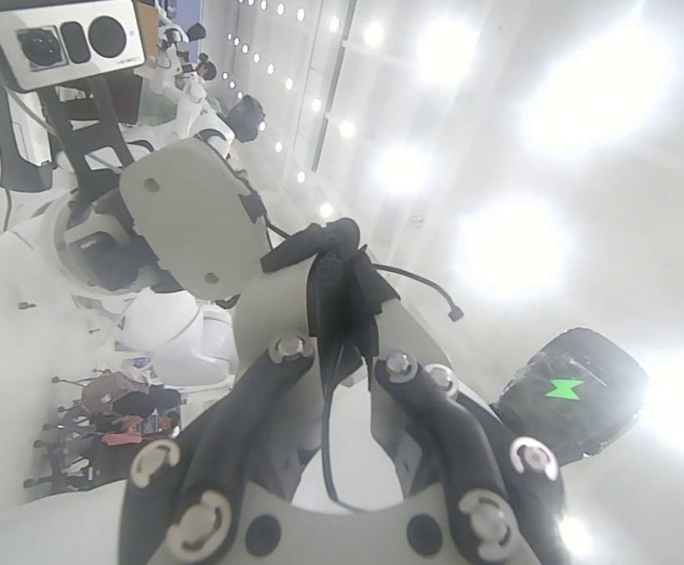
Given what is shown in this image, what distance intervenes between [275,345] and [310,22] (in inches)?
301.46

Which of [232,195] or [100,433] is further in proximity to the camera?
[100,433]

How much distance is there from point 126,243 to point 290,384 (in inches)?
4.74

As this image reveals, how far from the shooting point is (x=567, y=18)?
2941 millimetres

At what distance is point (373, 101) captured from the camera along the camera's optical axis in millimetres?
5285

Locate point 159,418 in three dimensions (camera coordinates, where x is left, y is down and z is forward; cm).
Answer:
(163.7, 121.4, 349.5)

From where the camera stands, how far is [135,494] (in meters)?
0.07

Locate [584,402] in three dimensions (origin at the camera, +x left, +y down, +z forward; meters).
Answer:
(-0.360, 0.176, 0.551)

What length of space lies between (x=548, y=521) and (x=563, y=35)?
4026 mm

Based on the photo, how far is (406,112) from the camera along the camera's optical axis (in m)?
4.75

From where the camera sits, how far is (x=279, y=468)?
0.275 ft

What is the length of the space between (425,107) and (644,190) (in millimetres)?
2729

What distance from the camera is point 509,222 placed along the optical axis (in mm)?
3530

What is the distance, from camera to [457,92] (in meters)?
3.99

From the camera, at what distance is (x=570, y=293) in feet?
9.82

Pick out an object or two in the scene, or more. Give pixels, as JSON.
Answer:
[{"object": "black zip tie", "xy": [327, 417]}]

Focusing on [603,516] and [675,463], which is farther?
[603,516]
